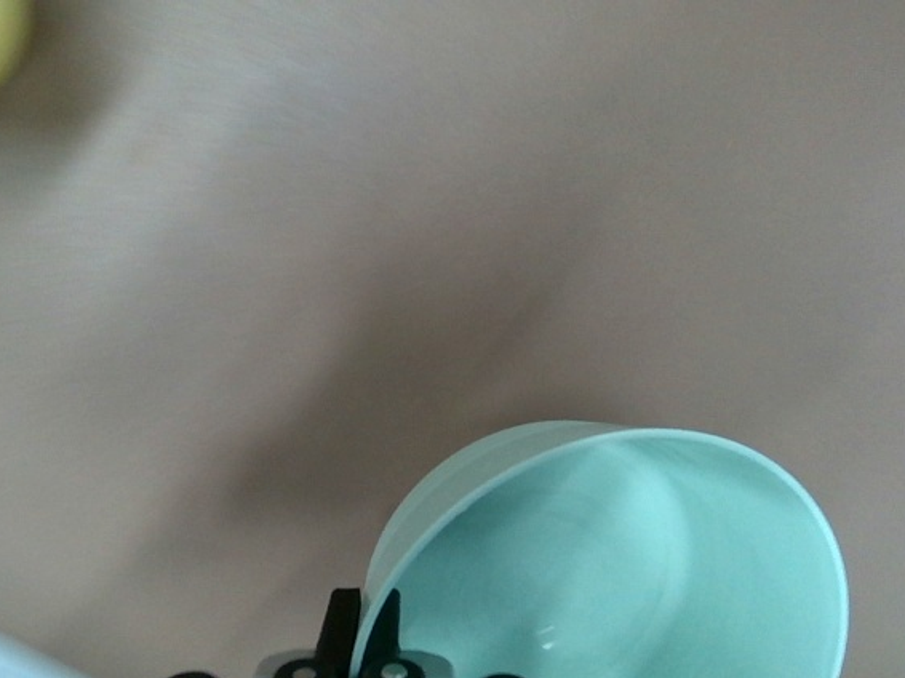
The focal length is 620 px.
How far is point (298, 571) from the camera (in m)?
0.220
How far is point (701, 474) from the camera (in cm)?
16.9
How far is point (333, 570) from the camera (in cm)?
22.2
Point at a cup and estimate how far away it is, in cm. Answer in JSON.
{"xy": [651, 574], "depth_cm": 18.8}
